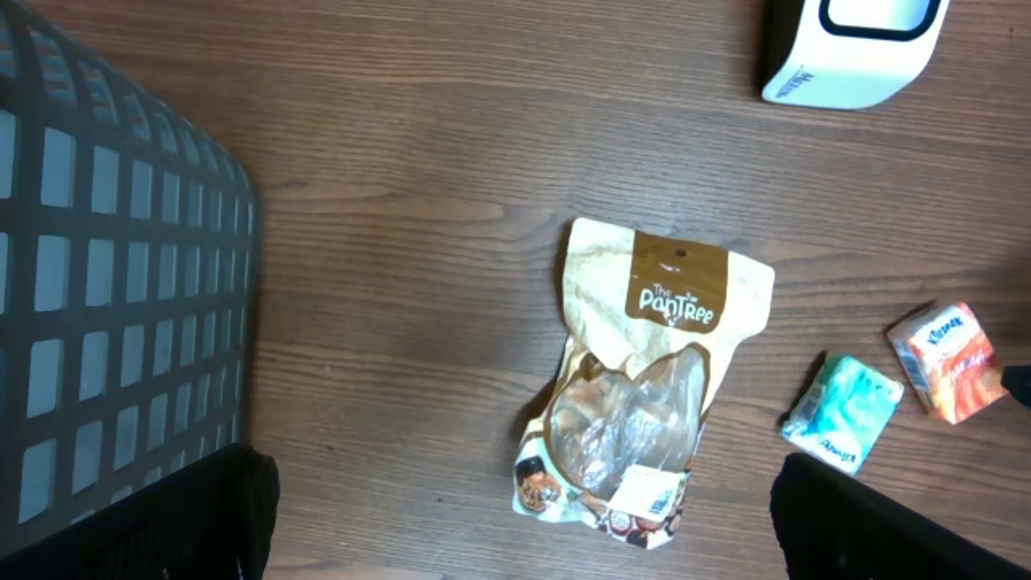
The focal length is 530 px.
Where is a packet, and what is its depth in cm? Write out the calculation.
Position in the image: (664, 297)
Edges: (607, 533), (677, 240)
Span in pixels = sqrt((677 - 607)^2 + (533 - 240)^2) = 301 px
Real span: about 21.3 cm
Depth = focal length * real span / span in pixels = 530 * 21.3 / 301 = 37.5 cm
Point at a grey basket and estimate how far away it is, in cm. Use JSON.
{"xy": [131, 219], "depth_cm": 22.4}
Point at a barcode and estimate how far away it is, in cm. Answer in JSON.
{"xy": [661, 505], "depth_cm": 37.3}
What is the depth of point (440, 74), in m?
0.390
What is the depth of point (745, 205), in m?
0.396
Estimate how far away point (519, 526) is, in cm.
40.0
